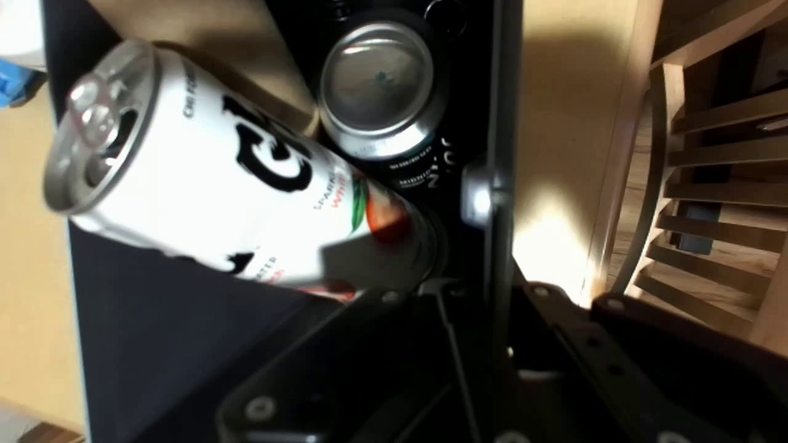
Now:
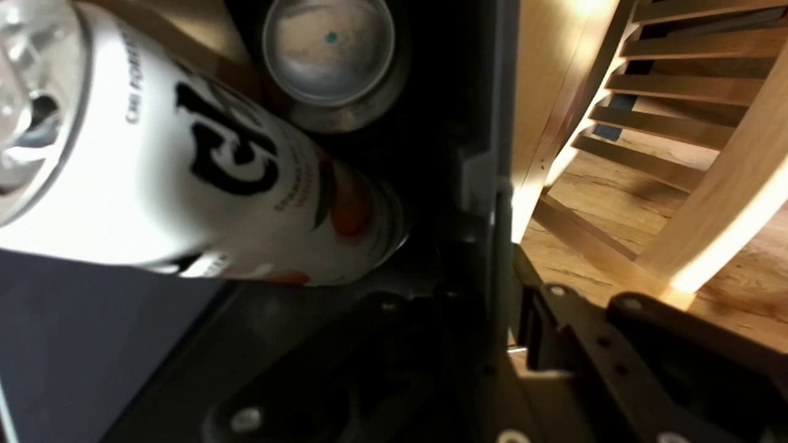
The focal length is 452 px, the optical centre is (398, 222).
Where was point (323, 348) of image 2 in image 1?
on the gripper
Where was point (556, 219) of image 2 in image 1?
hidden
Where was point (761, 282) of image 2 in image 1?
out of view
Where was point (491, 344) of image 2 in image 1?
on the gripper
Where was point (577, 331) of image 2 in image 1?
on the gripper
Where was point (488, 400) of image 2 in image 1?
on the gripper
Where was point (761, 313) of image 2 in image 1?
out of view
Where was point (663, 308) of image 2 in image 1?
on the gripper
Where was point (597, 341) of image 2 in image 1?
on the gripper
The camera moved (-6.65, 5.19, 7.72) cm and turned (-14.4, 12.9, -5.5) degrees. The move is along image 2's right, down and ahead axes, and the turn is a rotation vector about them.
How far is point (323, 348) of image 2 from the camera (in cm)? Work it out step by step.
In image 1: it moves with the camera, so can't triangulate
Estimated depth ≈ 10.1 cm
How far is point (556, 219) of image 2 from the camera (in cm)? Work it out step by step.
In image 1: hidden, so can't triangulate
Estimated depth ≈ 58.0 cm
